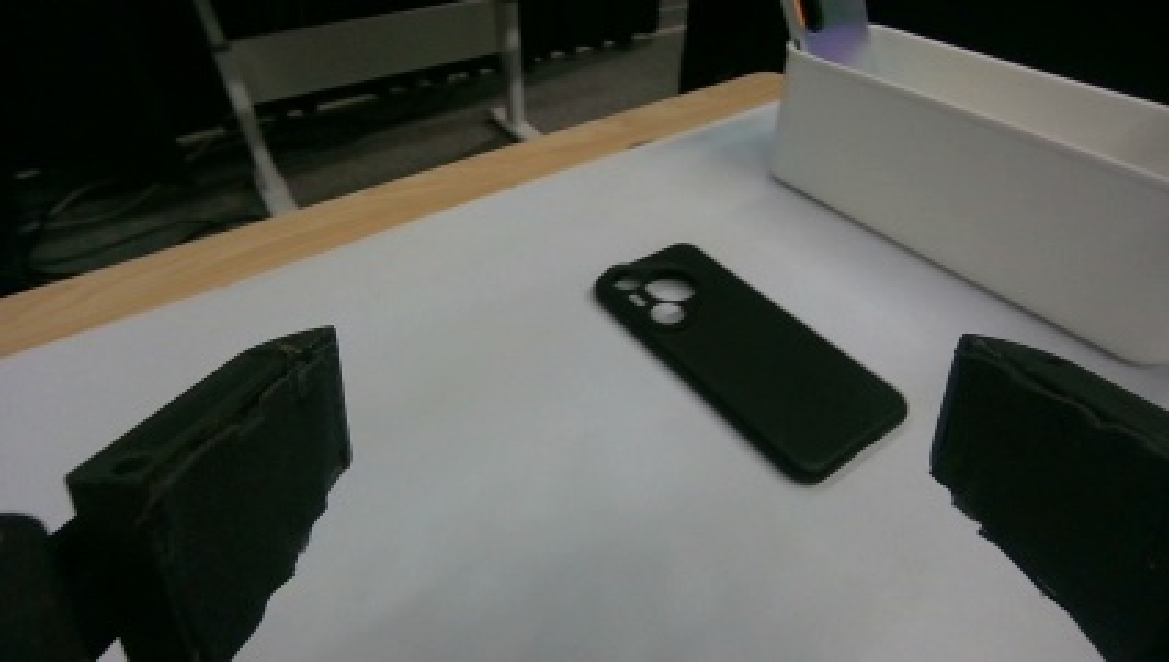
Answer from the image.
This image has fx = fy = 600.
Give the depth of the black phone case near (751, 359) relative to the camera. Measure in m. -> 0.299 m
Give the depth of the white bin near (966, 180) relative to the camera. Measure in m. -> 0.333 m
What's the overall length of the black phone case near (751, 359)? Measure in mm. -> 155 mm
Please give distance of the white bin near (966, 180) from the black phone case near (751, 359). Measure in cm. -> 16.8 cm
